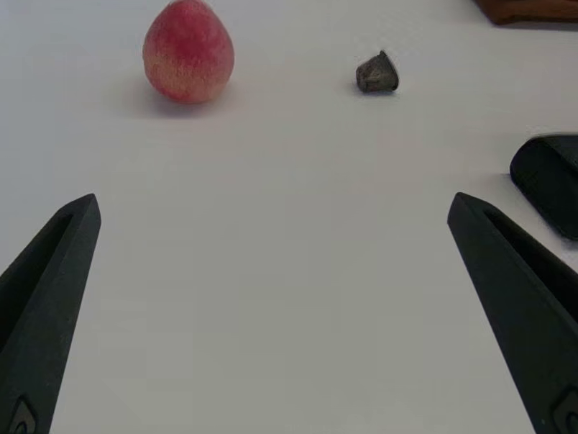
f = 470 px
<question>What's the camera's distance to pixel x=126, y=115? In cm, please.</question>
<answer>38 cm.</answer>
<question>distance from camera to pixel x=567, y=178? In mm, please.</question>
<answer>307 mm.</answer>
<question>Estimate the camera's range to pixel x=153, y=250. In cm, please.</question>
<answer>29 cm.</answer>
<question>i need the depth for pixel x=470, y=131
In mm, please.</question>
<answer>382 mm.</answer>
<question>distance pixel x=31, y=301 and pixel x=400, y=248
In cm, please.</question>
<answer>25 cm.</answer>
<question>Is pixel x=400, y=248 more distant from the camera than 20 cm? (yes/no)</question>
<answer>Yes.</answer>
